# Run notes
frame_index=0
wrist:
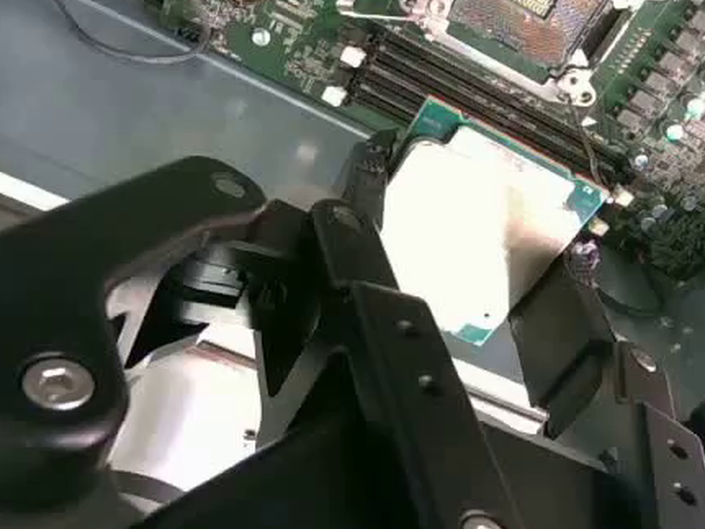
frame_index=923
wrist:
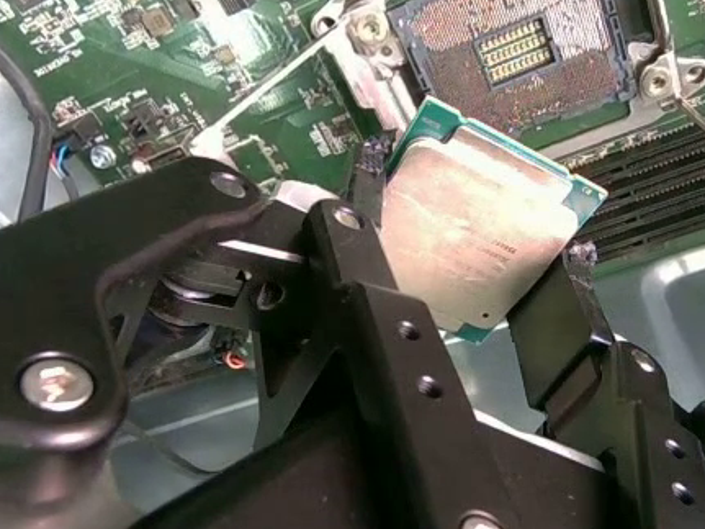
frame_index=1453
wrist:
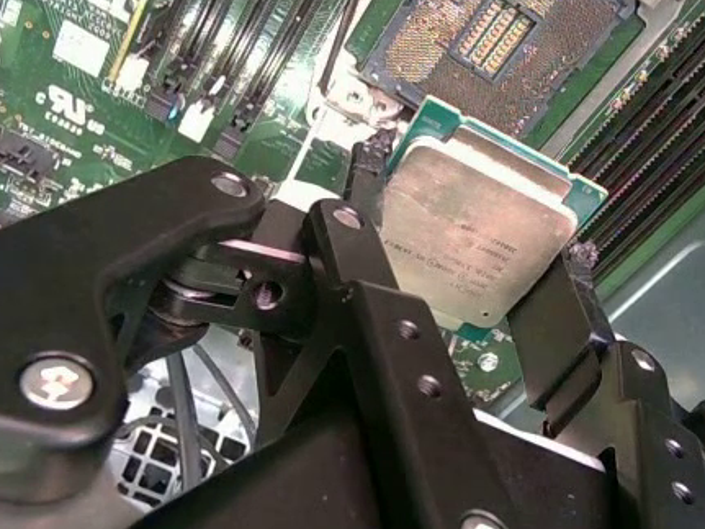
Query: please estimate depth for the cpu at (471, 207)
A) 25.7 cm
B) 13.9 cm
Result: B) 13.9 cm
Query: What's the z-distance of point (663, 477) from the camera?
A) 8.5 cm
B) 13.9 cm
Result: A) 8.5 cm
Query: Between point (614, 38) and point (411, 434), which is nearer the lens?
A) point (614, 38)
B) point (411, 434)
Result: B) point (411, 434)
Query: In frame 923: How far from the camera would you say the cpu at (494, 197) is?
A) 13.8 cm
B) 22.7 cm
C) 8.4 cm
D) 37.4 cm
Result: A) 13.8 cm
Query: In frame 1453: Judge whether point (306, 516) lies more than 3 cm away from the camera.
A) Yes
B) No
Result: A) Yes
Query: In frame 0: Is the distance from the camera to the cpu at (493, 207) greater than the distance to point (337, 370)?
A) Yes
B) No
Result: A) Yes
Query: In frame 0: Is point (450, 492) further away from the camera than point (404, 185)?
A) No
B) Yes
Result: A) No
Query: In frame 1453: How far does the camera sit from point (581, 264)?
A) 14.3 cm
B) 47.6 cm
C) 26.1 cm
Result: A) 14.3 cm
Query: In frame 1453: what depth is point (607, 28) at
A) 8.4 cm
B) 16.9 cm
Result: B) 16.9 cm
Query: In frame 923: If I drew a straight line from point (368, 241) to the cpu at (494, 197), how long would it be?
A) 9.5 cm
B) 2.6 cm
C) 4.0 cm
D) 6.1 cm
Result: C) 4.0 cm
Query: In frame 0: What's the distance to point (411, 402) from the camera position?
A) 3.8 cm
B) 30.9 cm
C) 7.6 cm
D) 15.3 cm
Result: C) 7.6 cm
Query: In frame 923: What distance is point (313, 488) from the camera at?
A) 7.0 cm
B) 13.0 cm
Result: A) 7.0 cm
